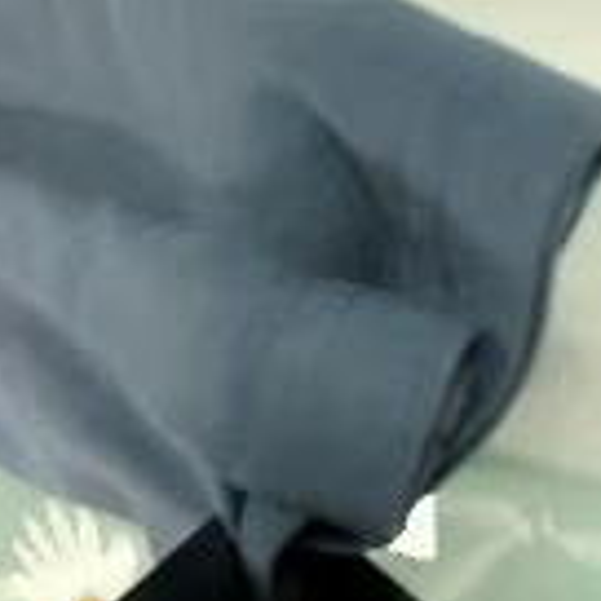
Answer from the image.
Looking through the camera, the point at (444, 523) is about 0.28 m away.
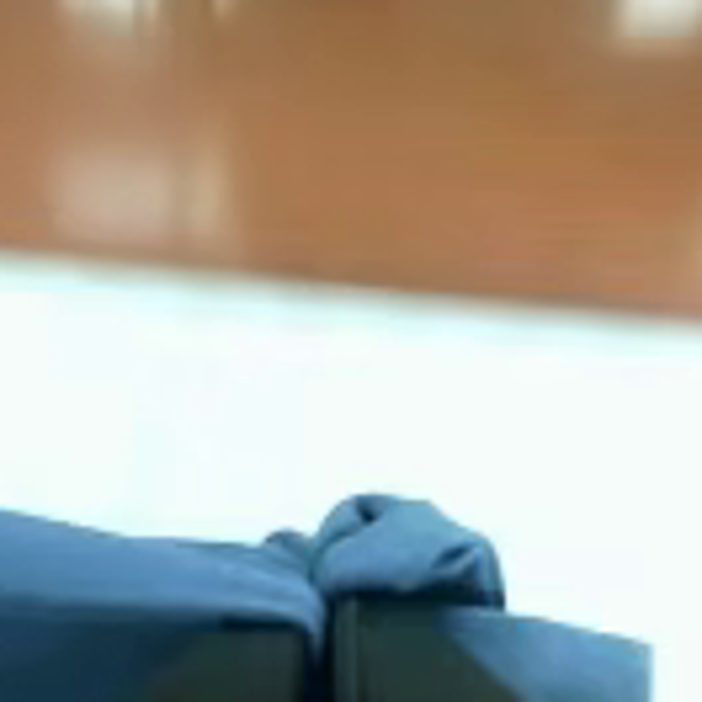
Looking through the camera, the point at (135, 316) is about 0.92 m away.
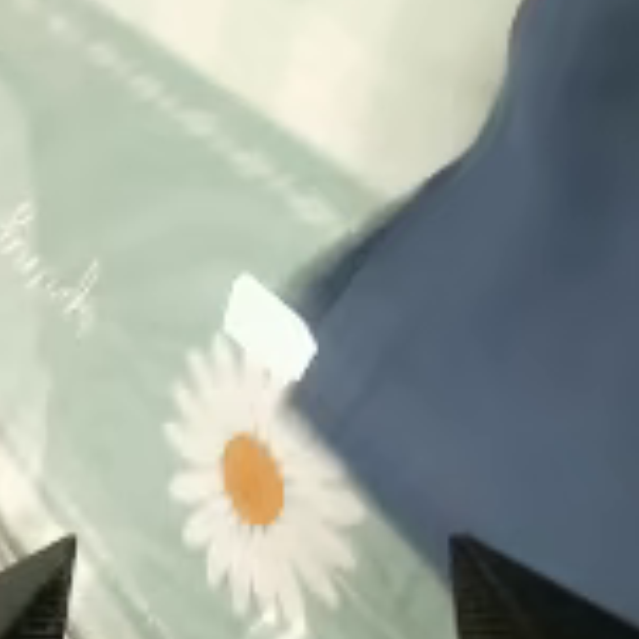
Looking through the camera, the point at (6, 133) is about 0.50 m away.
